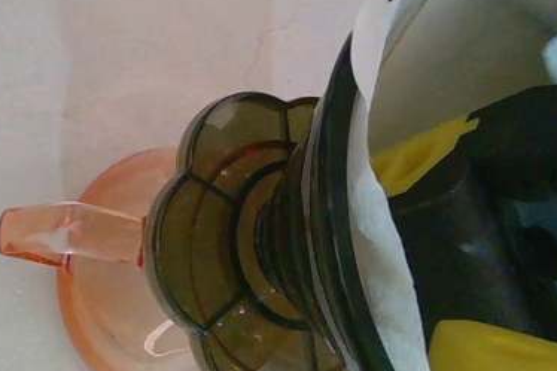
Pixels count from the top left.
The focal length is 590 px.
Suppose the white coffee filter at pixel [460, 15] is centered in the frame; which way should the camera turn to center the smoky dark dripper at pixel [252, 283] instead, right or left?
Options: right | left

left

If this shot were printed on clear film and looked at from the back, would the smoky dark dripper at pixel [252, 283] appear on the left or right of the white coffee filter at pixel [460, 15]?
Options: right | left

right

